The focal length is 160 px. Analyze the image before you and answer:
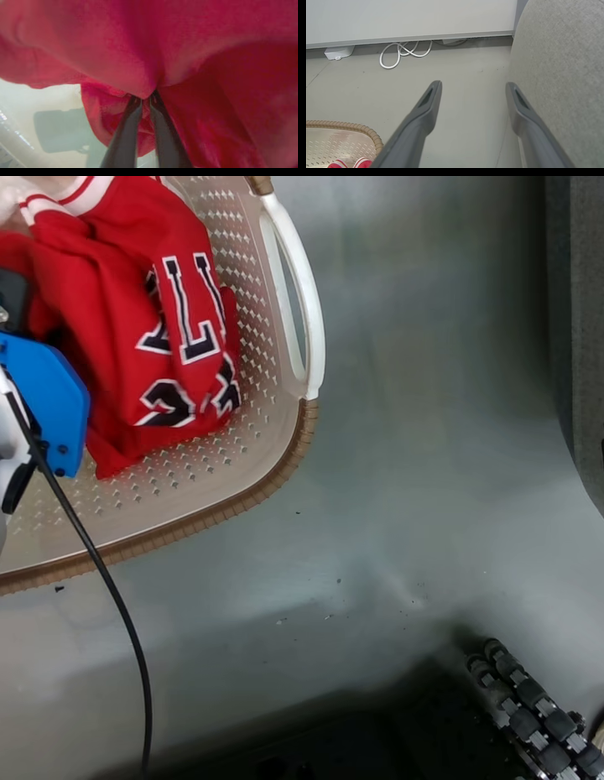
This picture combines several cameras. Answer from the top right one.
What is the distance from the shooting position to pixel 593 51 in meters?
0.104

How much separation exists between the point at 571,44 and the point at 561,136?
7.9cm

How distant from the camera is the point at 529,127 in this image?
6.9cm

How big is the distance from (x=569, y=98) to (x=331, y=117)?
1.952 feet

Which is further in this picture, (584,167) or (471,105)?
(471,105)

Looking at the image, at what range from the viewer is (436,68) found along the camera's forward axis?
1.961 ft

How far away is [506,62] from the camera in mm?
568

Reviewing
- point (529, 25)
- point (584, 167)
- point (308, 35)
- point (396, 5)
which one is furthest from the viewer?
point (308, 35)

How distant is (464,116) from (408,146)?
0.387 metres

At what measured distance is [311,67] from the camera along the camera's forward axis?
68.7cm

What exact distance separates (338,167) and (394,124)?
0.184 m

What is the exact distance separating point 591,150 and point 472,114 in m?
0.359

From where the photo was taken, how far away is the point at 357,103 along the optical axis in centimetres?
53.1

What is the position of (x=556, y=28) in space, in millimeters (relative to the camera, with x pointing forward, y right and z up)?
(153, 104, 57)

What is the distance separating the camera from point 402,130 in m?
0.074

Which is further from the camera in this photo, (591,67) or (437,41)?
(437,41)

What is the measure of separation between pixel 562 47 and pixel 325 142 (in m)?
0.410

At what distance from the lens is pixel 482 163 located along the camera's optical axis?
1.180 feet

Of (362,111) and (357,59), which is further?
(357,59)

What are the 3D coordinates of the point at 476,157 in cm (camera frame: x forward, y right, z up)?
(37.1, 4.9, -16.7)

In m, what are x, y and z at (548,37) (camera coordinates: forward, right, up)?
(0.162, 0.101, 0.050)

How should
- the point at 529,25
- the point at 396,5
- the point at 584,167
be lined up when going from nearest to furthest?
the point at 584,167 < the point at 529,25 < the point at 396,5

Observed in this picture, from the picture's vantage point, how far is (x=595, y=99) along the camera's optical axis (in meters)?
0.095
